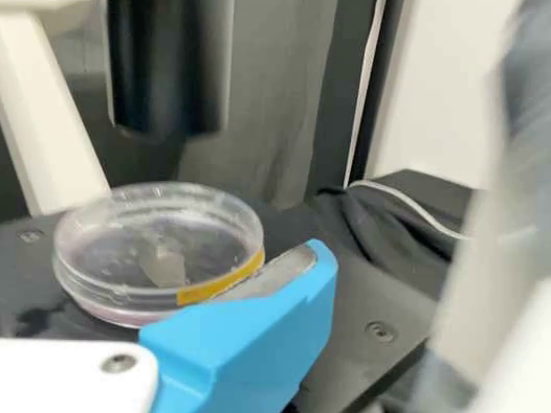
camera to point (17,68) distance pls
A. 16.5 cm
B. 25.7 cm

B. 25.7 cm

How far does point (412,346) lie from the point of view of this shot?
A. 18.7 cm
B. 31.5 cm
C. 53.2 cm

A. 18.7 cm

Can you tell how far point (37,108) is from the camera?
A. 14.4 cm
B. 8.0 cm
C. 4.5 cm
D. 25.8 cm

D. 25.8 cm

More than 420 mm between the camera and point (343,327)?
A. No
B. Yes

A. No

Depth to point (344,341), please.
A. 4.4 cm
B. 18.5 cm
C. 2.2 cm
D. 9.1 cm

B. 18.5 cm

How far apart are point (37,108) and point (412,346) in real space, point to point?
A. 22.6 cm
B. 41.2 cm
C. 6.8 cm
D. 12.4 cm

A. 22.6 cm

